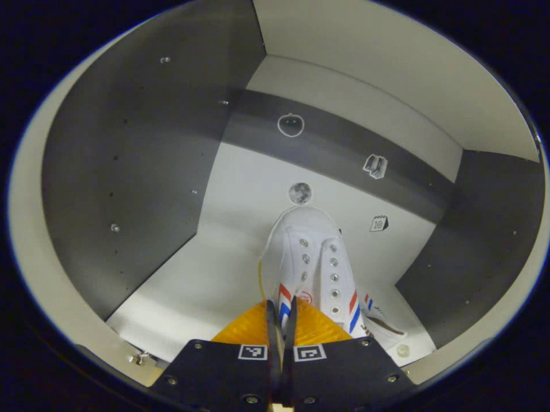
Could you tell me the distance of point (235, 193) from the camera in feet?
1.192

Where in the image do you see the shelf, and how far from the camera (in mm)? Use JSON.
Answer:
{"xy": [200, 280], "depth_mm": 246}

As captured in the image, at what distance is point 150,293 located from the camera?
180 millimetres

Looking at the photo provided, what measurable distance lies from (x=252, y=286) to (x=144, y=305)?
0.176 m

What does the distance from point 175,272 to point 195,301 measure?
0.233 ft

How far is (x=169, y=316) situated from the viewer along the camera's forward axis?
0.158 m

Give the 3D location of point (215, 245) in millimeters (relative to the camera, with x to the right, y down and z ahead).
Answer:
(-123, 92, 357)

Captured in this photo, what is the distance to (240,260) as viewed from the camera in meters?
0.332

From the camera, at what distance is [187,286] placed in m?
0.223

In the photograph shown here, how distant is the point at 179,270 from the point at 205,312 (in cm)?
9.6

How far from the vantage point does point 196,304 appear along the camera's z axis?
0.198 metres

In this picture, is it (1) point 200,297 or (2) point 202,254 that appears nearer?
(1) point 200,297

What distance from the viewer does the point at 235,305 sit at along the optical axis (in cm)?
21.8

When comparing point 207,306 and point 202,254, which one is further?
point 202,254

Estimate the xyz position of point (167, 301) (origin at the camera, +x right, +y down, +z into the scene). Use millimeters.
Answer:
(-146, 143, 181)

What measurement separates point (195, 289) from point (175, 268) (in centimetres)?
5.9

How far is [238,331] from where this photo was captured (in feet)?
0.249

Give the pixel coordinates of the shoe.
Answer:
(315, 269)
